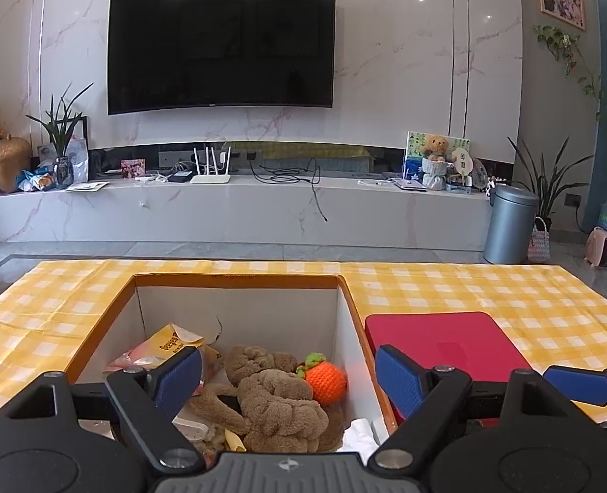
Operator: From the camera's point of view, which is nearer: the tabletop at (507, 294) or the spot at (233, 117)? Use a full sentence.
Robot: Of the spot at (233, 117) and the tabletop at (507, 294), the one nearer the lens is the tabletop at (507, 294).
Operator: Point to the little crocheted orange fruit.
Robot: (326, 377)
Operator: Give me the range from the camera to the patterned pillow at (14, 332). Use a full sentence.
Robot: I can't find the patterned pillow in this picture.
